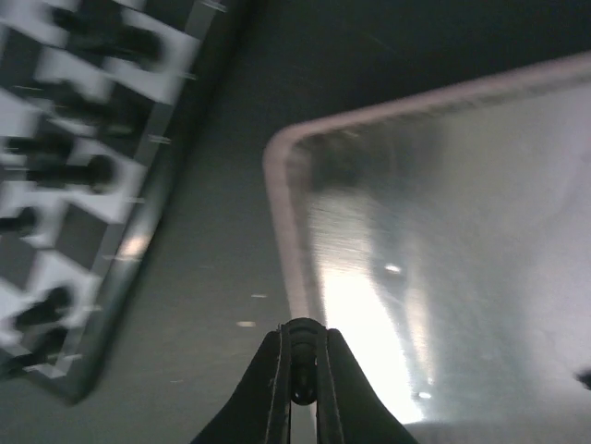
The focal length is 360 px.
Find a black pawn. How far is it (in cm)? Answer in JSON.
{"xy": [52, 309], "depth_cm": 18.7}
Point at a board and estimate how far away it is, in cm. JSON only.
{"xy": [87, 245], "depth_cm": 18.2}
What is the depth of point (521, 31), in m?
0.149
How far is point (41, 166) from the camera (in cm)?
18.0
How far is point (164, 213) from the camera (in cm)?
18.7
